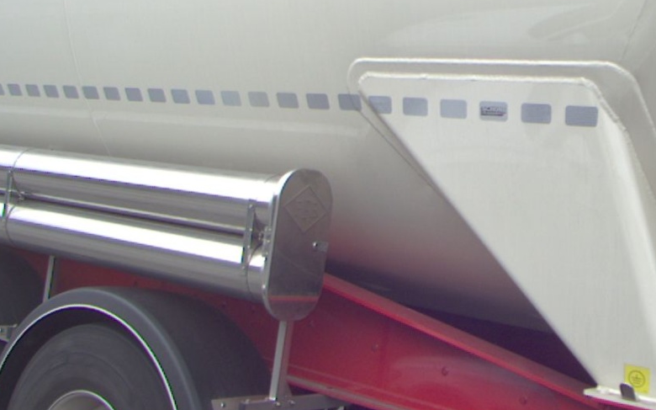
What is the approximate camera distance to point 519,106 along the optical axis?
2142 millimetres

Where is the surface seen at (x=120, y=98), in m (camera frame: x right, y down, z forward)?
(-0.76, -0.38, 3.31)

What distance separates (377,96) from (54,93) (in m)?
1.67

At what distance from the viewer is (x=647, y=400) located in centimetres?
362

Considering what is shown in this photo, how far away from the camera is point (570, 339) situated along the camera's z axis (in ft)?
7.99

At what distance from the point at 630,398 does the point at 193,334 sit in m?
1.99

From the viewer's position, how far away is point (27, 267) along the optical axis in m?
3.46

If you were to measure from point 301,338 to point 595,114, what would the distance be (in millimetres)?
1135

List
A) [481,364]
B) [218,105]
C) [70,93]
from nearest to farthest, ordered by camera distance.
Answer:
[481,364] → [218,105] → [70,93]

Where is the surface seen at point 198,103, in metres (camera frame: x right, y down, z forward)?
(-0.43, -0.33, 2.98)

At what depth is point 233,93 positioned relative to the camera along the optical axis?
291 centimetres

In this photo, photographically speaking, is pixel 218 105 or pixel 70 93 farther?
pixel 70 93

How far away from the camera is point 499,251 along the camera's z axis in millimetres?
2434

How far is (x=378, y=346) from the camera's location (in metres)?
2.84

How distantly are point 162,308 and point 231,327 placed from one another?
40 cm

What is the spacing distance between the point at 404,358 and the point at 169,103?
1.23 m

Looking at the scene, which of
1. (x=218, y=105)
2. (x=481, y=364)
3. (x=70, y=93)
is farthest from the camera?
(x=70, y=93)

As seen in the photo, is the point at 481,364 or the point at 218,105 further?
the point at 218,105

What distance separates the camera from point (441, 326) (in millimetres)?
4111

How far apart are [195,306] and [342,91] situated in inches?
54.6

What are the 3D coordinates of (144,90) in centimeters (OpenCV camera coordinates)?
(-65, -40, 320)

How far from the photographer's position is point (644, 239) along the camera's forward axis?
6.95ft
